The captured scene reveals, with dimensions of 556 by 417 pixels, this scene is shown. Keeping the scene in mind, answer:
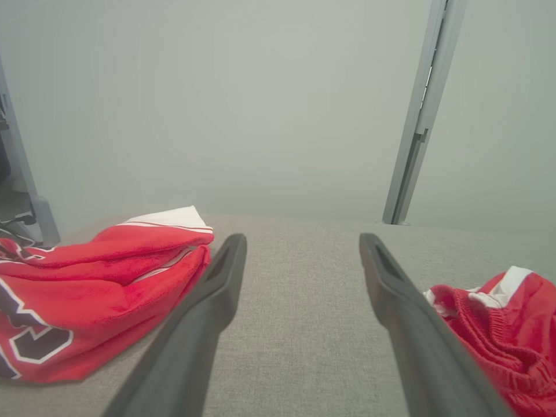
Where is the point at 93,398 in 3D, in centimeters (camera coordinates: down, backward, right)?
(12.9, -19.3, -12.5)

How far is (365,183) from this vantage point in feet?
2.360

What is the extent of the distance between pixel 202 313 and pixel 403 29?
2.353 feet

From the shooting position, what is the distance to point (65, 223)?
2.722 feet

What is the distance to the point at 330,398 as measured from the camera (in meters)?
0.192

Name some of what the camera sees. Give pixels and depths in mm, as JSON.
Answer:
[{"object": "shorts", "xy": [516, 324], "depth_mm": 202}, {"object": "crumpled red jersey", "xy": [82, 278], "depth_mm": 238}]

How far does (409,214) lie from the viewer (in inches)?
29.54

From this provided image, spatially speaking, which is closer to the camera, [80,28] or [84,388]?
[84,388]

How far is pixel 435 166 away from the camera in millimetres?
695

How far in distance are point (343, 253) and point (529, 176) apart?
0.668 metres

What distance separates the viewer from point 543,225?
71.7 centimetres

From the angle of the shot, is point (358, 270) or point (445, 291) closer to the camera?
point (445, 291)

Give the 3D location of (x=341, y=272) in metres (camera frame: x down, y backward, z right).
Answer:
(0.075, -0.323, 0.074)

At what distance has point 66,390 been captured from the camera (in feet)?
0.654

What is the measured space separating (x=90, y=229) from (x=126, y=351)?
26.2 cm

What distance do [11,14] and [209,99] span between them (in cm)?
43.5

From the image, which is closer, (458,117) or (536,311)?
(536,311)

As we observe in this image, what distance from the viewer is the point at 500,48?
23.02 inches
